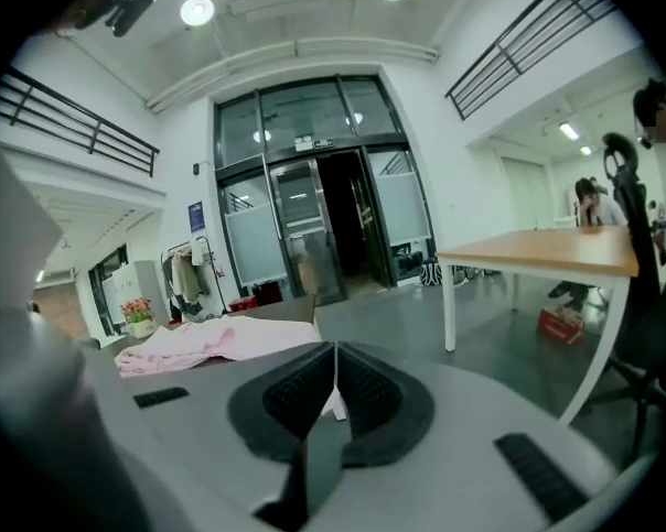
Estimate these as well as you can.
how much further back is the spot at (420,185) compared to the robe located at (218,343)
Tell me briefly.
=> The gap is 2.22 m.
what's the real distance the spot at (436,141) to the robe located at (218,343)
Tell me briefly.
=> Close to 3.69 m.
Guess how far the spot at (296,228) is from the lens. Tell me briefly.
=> Somewhere near 2.58 m.
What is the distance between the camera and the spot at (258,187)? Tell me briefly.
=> I'd say 2.51 m.
